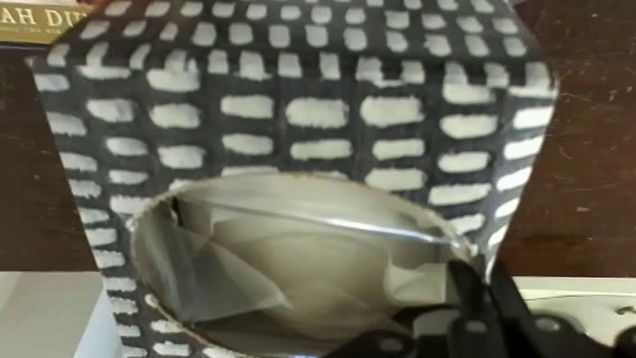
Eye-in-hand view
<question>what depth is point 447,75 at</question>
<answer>12.7 centimetres</answer>
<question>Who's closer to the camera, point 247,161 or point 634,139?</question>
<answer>Point 247,161</answer>
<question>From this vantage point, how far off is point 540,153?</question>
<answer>48.0 centimetres</answer>
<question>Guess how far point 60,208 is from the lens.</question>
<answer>53.7 centimetres</answer>
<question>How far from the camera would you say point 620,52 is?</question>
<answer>42.5 centimetres</answer>
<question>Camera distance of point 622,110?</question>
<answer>45.3 centimetres</answer>
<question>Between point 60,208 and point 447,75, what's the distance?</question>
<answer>47.9 centimetres</answer>
